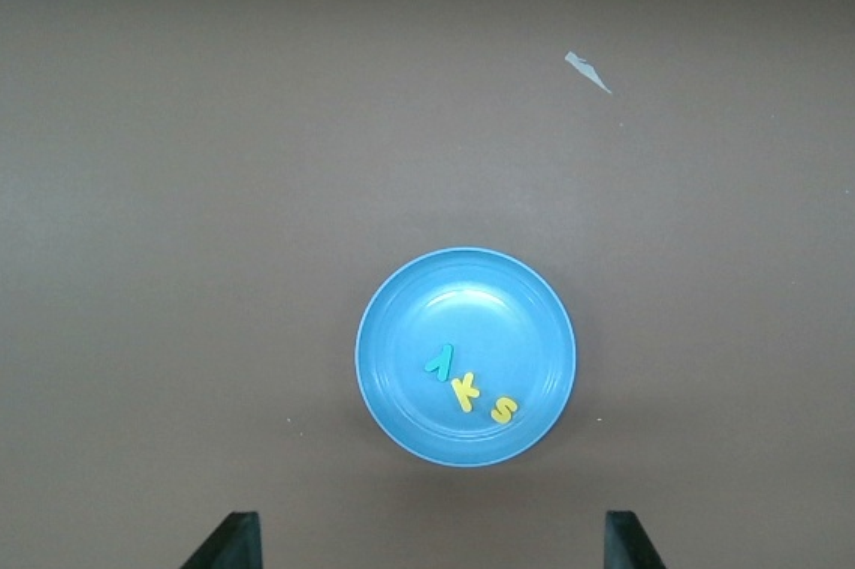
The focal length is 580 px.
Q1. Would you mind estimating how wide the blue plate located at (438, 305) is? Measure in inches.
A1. Probably around 7.8 inches.

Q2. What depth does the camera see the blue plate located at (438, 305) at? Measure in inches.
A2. It's about 21.2 inches away.

